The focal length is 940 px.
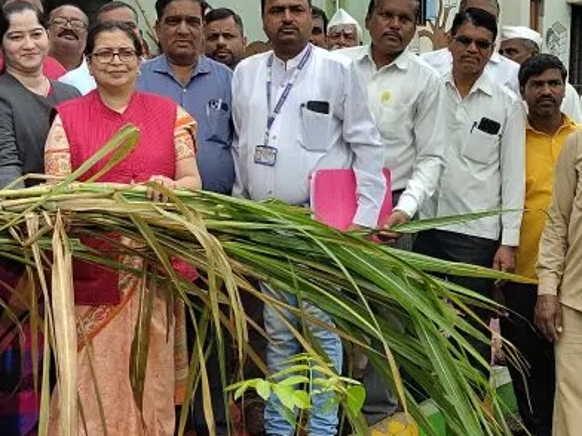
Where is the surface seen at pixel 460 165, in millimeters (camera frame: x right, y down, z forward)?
(747, -233, 4083)

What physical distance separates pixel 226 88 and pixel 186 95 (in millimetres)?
194

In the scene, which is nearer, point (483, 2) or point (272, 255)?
point (272, 255)

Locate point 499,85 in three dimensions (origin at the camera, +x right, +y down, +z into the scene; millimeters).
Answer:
(922, -587, 4073)

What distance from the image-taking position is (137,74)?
342 cm

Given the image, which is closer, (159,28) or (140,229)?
(140,229)

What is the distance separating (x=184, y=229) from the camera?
8.21 ft

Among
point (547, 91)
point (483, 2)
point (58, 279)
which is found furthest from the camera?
point (483, 2)

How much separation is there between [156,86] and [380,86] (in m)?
1.00

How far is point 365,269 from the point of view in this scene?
2.64 meters

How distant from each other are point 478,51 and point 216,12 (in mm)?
1574

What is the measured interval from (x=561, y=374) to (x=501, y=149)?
3.28ft

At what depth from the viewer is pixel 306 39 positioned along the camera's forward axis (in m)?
3.81

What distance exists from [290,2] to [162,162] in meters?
0.89

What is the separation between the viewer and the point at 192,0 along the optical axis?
12.4 ft

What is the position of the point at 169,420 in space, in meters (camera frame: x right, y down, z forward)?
(-0.43, 0.73, 3.49)

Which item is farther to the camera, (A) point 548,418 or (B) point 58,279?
(A) point 548,418

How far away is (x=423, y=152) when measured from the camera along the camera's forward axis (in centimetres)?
408

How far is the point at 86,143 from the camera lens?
10.8 feet

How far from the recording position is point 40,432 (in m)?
2.20

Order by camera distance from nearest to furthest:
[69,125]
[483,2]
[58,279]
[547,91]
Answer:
[58,279], [69,125], [547,91], [483,2]

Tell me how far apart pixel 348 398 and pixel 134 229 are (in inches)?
31.5

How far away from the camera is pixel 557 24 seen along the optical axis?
1326 cm
